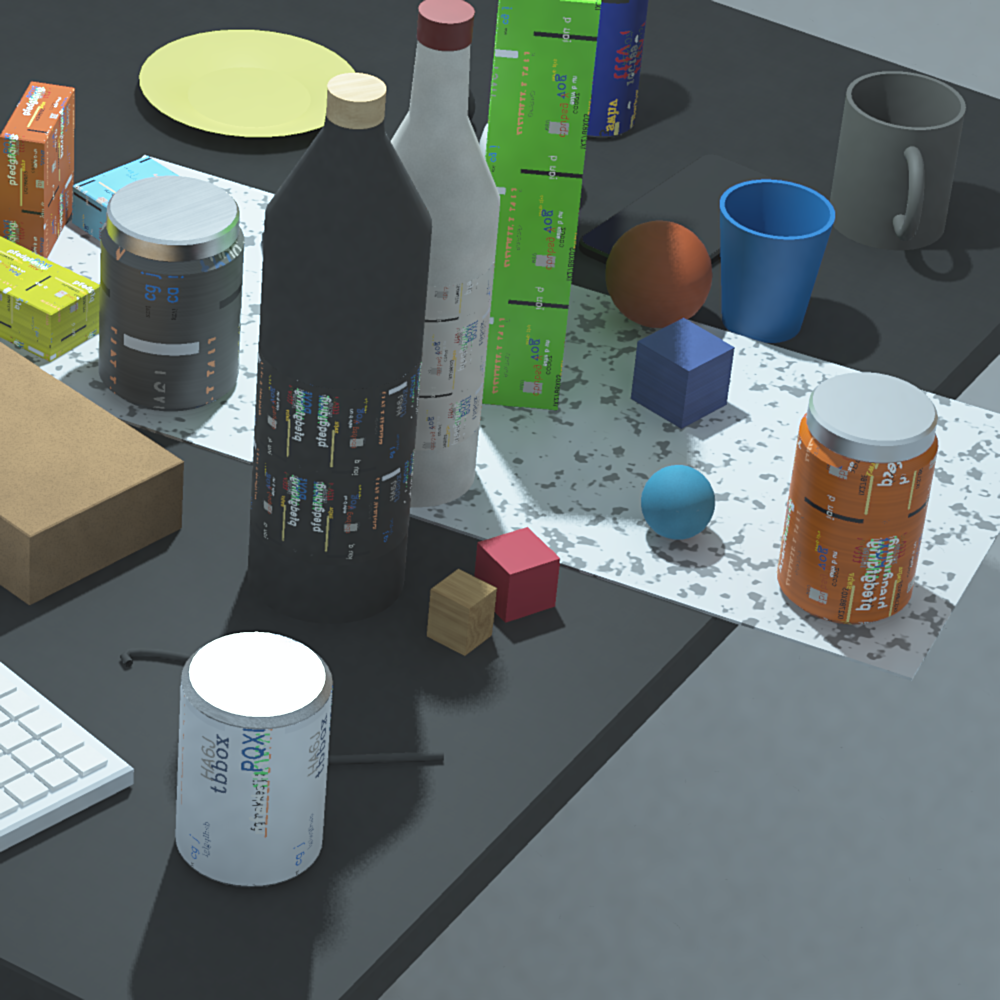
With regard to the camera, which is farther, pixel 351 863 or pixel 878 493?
pixel 878 493

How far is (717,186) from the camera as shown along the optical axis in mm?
2376

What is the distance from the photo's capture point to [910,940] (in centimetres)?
290.4

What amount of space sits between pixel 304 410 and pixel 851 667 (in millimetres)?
1388

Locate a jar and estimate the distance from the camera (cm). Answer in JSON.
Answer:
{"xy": [170, 293], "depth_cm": 206.4}

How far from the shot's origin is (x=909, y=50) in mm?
4176

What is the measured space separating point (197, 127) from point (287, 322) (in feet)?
1.762

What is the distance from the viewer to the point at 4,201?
2.216m

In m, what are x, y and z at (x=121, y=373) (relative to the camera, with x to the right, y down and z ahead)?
(-0.223, -0.075, 2.106)

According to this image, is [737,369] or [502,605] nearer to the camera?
[502,605]

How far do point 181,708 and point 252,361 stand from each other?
1.514 ft

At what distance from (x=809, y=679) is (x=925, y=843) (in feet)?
0.756

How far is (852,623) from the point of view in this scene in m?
1.996

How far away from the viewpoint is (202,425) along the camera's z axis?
2.109 m

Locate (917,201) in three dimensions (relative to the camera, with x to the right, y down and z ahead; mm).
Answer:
(267, -191, 2280)

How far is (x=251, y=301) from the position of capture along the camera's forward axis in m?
2.225

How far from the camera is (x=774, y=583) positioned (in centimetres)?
202.5

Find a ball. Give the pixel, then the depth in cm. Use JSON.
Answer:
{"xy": [678, 502], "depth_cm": 202.4}
